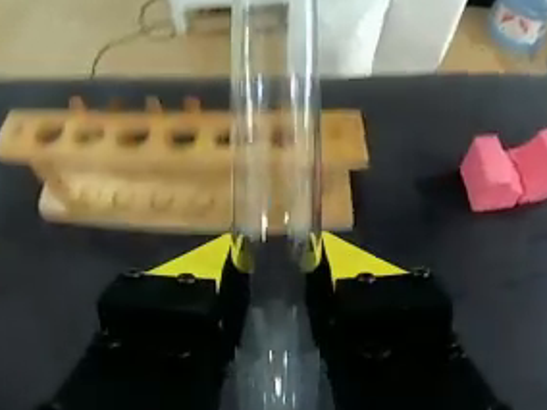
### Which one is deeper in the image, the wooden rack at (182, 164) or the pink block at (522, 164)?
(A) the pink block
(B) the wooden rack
A

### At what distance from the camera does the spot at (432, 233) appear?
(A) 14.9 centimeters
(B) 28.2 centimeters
B

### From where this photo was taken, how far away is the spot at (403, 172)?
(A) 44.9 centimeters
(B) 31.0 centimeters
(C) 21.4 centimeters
B

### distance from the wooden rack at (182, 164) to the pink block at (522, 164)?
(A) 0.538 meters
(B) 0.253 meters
B

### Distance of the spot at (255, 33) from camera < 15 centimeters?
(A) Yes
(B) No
A

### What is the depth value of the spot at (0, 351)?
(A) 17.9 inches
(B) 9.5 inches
B

